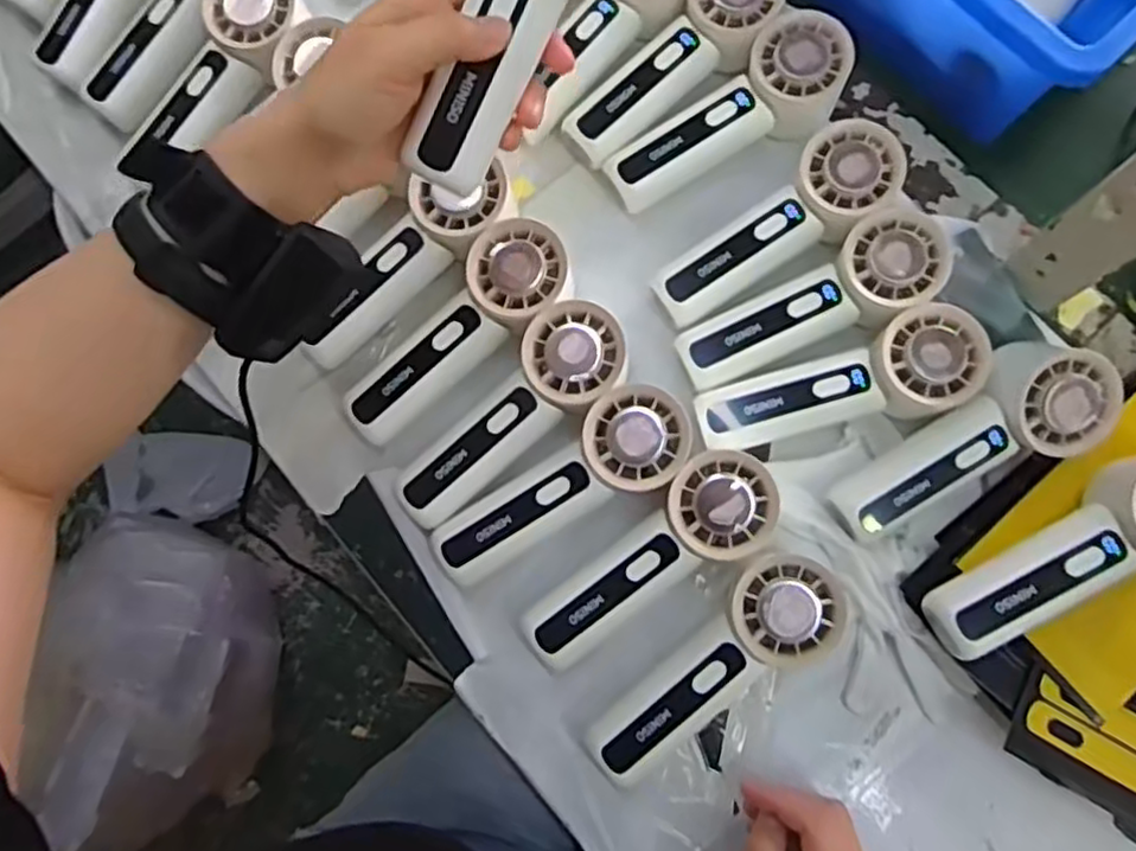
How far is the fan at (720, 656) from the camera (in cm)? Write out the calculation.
Opposite edges: (587, 742), (833, 576)
Real size ≈ 15.6 cm
Apparent size = √((833 - 587)² + (742 - 576)²) = 297 px
Focal length ≈ 800 px
Depth = focal length × real size / apparent size = 800 × 15.6 / 297 = 42.0 cm
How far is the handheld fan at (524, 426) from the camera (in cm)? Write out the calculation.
Opposite edges: (398, 492), (615, 319)
Real size ≈ 15.5 cm
Apparent size = √((615 - 398)² + (492 - 319)²) = 278 px
Depth = focal length × real size / apparent size = 800 × 15.5 / 278 = 44.6 cm
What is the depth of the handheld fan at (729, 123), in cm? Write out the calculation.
Opposite edges: (629, 212), (845, 28)
Real size ≈ 17.1 cm
Apparent size = √((845 - 629)² + (212 - 28)²) = 284 px
Depth = focal length × real size / apparent size = 800 × 17.1 / 284 = 48.2 cm
